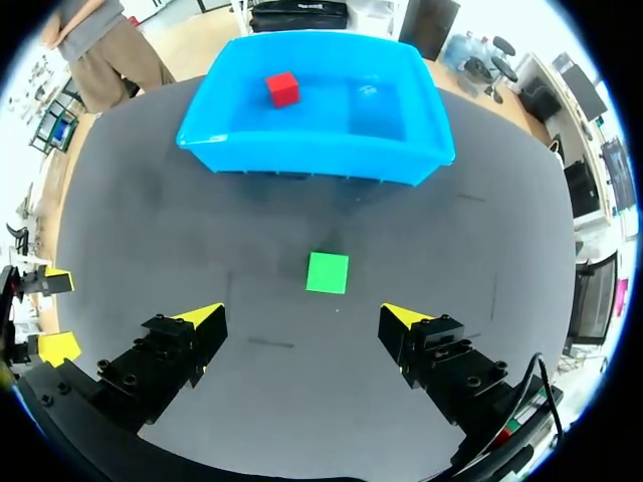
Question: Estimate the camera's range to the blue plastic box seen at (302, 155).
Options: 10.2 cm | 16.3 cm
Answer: 16.3 cm

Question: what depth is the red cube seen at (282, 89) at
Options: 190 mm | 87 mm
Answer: 190 mm

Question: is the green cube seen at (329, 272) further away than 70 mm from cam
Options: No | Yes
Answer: Yes

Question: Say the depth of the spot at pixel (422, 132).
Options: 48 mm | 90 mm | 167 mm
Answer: 167 mm

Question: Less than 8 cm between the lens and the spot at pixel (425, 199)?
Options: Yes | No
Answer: No

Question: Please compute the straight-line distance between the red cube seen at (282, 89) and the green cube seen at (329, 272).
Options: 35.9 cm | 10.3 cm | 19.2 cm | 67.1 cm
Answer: 19.2 cm

